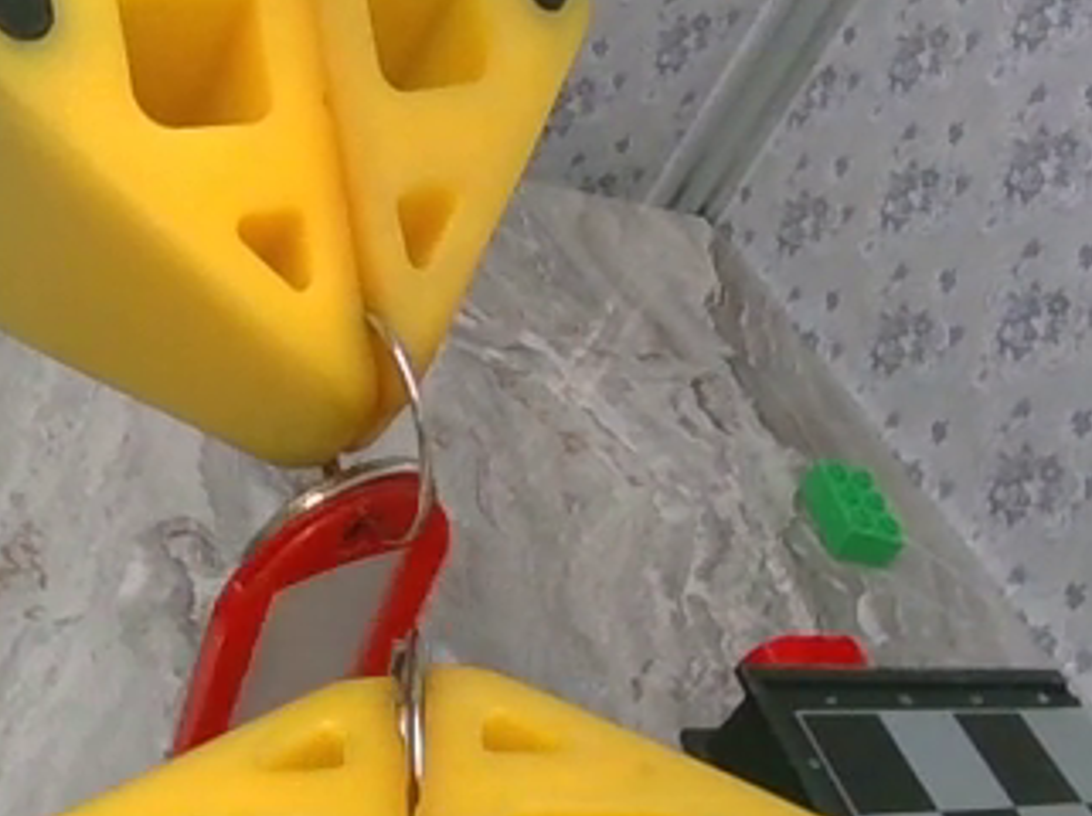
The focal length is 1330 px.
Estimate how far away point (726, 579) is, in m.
0.583
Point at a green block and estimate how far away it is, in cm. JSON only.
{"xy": [848, 511], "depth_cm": 63.7}
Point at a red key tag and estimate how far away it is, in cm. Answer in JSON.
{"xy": [386, 549], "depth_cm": 11.1}
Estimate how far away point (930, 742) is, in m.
0.485
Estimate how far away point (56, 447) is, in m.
0.483
